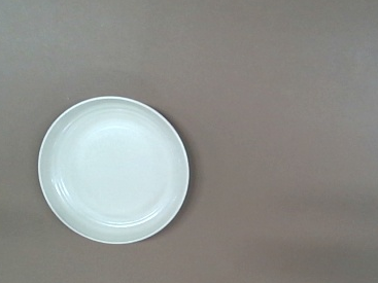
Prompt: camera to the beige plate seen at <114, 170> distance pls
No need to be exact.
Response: Estimated at 54 centimetres.

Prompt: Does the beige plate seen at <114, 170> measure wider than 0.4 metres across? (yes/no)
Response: No

